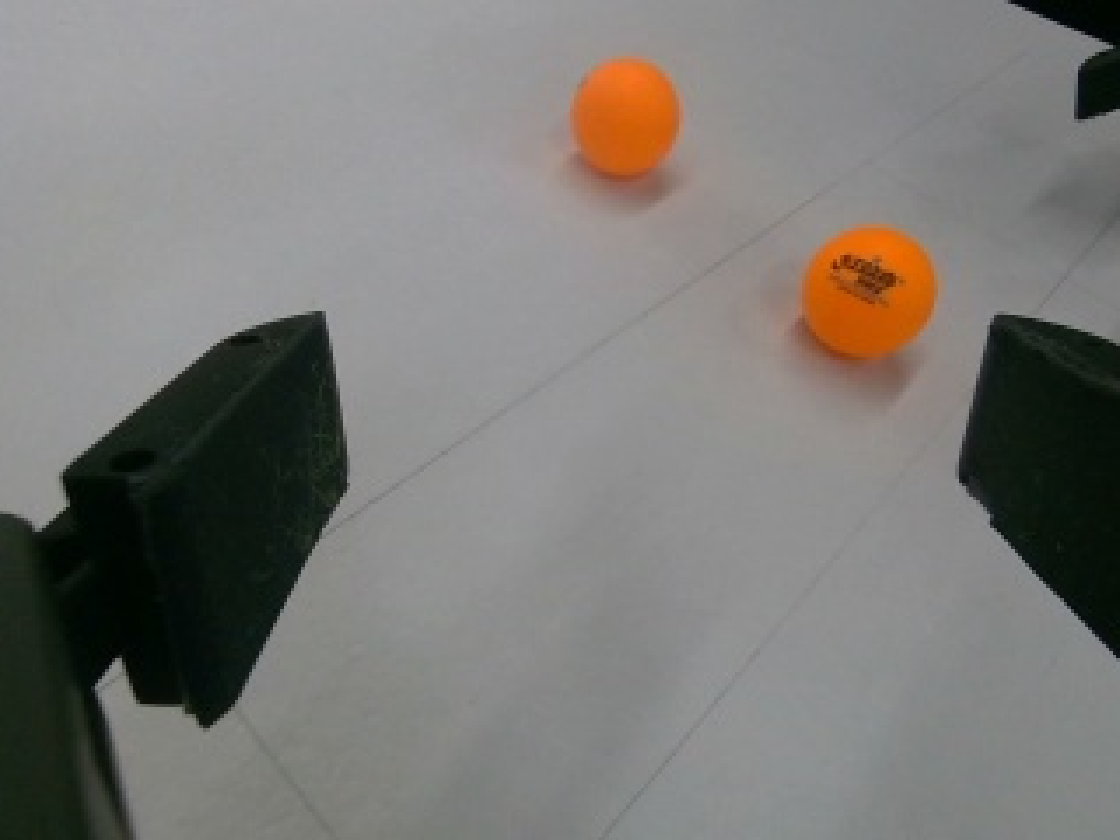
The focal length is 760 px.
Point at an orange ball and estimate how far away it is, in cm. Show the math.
Location: (624, 117)
Edges: (584, 157), (663, 78)
Span in pixels = sqrt((663 - 584)^2 + (157 - 78)^2) = 112 px
True span ≈ 3.9 cm
Distance from the camera = focal length * true span / span in pixels = 760 * 3.9 / 112 = 26.5 cm
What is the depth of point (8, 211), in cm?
23.1
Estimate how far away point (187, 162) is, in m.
0.258
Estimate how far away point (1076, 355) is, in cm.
8.3
